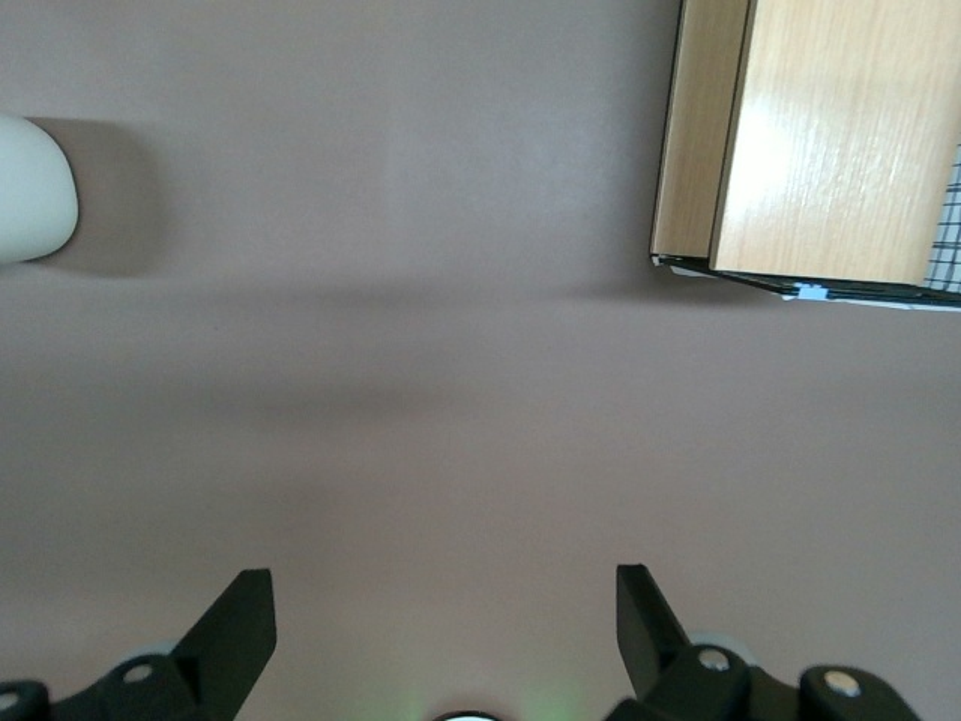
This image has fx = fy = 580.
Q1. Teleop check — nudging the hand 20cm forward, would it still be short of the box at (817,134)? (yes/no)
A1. yes

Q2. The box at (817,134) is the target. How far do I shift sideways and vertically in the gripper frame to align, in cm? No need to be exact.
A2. Shift 23cm to the right and 18cm up.

